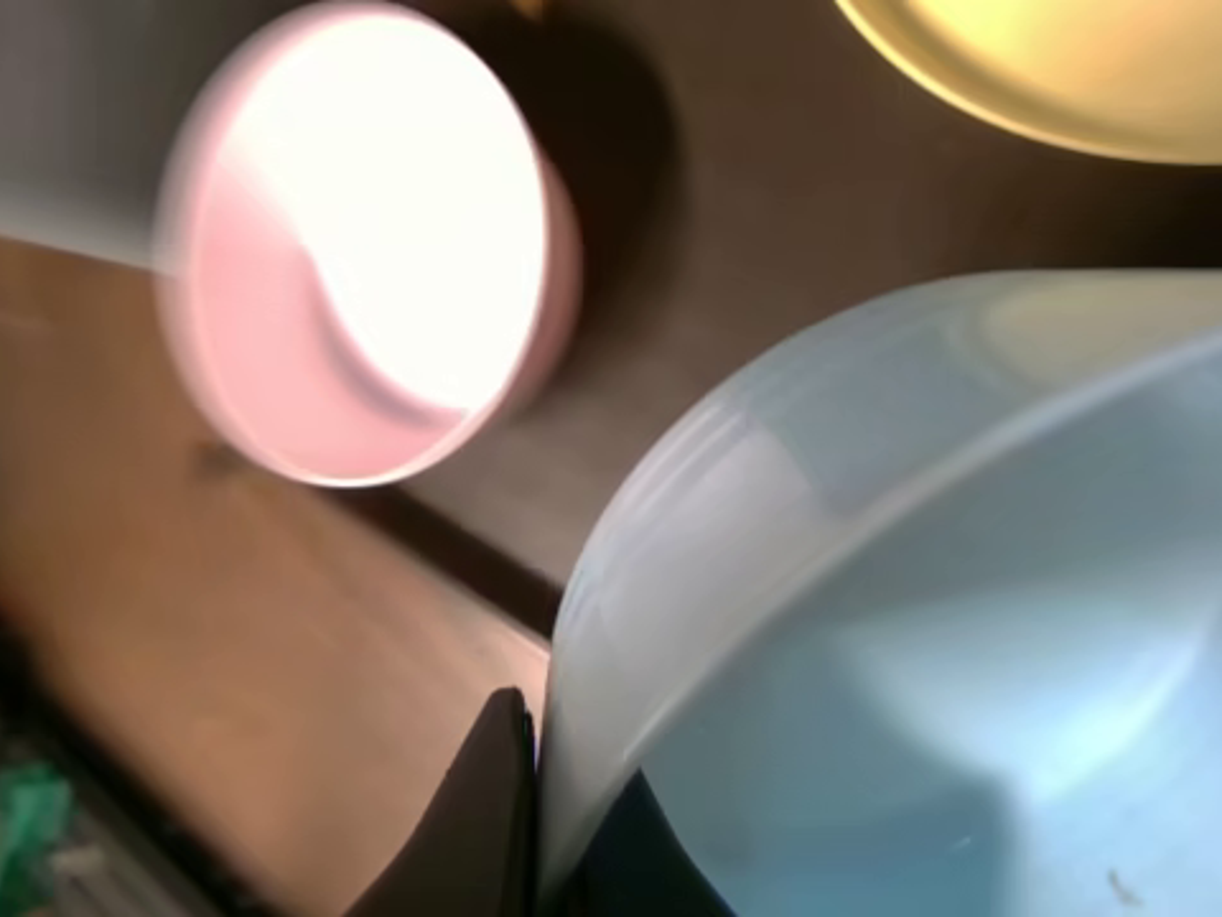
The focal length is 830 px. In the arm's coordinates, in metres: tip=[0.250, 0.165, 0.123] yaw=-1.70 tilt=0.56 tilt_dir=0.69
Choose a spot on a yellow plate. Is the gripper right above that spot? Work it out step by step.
Yellow plate: pixel (1162, 80)
Where the gripper would land: (750, 563)
Error right in the image ~ 0.084 m
Error up in the image ~ 0.109 m
Image right, in the arm's axes = (cos(yaw), sin(yaw)) = (cos(-1.70), sin(-1.70)) = (-0.129, -0.992)
Image up, in the arm's axes = (-sin(yaw), cos(yaw)) = (0.992, -0.129)
Move = error right * image right + error up * image up = 0.084 * (-0.129, -0.992) + 0.109 * (0.992, -0.129) = (0.097, -0.097) m
New position = tip + move = (0.250, 0.165) + (0.097, -0.097) = (0.347, 0.068) m
Distance to move = sqrt(0.097**2 + (-0.097)**2) = 0.137 m
Lined up (within 0.02 m)? 0.137 >= 0.02, so no
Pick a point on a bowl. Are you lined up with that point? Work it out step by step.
Bowl: pixel (370, 255)
Where the gripper would land: (750, 563)
Error right in the image ~ -0.115 m
Error up in the image ~ 0.087 m
Image right, in the arm's axes = (cos(yaw), sin(yaw)) = (cos(-1.70), sin(-1.70)) = (-0.129, -0.992)
Image up, in the arm's axes = (-sin(yaw), cos(yaw)) = (0.992, -0.129)
Move = error right * image right + error up * image up = -0.115 * (-0.129, -0.992) + 0.087 * (0.992, -0.129) = (0.101, 0.103) m
New position = tip + move = (0.250, 0.165) + (0.101, 0.103) = (0.351, 0.268) m
Distance to move = sqrt(0.101**2 + 0.103**2) = 0.144 m
Lined up (within 0.02 m)? 0.144 >= 0.02, so no
